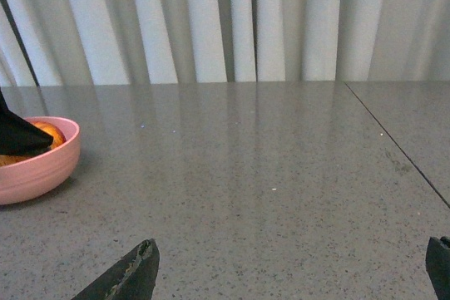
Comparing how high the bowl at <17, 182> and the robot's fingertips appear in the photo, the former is higher.
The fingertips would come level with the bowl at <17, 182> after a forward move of 18.1 cm.
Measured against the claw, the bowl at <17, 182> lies left.
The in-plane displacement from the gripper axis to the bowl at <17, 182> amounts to 22.8 cm to the left and 9.1 cm down.
